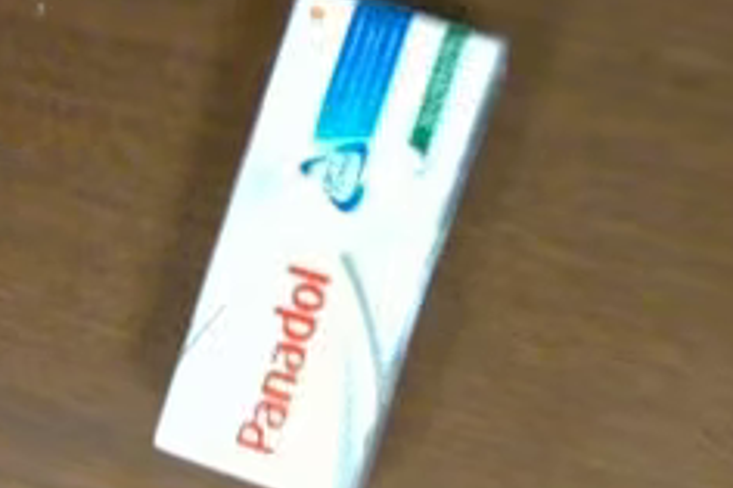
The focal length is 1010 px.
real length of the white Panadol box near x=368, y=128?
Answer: I make the white Panadol box near x=368, y=128 about 121mm.
